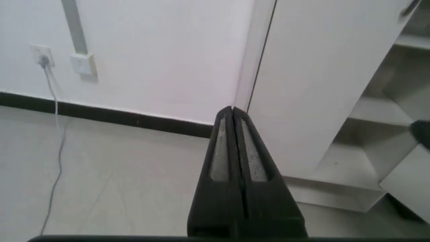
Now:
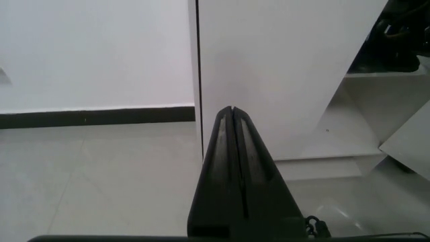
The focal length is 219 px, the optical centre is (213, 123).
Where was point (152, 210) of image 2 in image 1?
[182, 201]
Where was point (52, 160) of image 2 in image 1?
[107, 147]
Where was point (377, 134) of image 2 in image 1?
[378, 172]
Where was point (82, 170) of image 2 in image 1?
[130, 160]
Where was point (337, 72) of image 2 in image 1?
[345, 110]
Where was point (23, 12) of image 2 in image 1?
[129, 38]
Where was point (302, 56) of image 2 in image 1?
[321, 94]
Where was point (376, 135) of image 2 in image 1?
[377, 173]
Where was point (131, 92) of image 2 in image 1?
[181, 106]
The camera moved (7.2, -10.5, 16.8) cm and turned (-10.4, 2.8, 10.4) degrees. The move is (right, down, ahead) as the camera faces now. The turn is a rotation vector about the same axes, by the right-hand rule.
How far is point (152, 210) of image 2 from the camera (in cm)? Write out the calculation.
In image 1: (182, 201)
Lens distortion: small
With the camera's turn undone = (182, 201) rotated by (10.4, -2.8, -10.4) degrees = (183, 164)
Parallax in y = 164 - 210 = -46 px
Pixels from centre = 164 - 123 = 41 px
Depth = (focal length · move down - pixels from centre · move ahead) / parallax = (219 · (-10.5) - 41 · 16.8) / (-46) = (-2299.5 - 688.8) / (-46) = -2988.3 / (-46) = 65.0 cm
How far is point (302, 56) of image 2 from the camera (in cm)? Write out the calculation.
In image 1: (321, 94)
Lens distortion: small
With the camera's turn undone = (321, 94) rotated by (10.4, -2.8, -10.4) degrees = (302, 34)
Parallax in y = 34 - 56 = -22 px
Pixels from centre = 34 - 123 = -89 px
Depth = (focal length · move down - pixels from centre · move ahead) / parallax = (219 · (-10.5) - (-89) · 16.8) / (-22) = (-2299.5 - (-1495.2)) / (-22) = -804.3 / (-22) = 36.6 cm
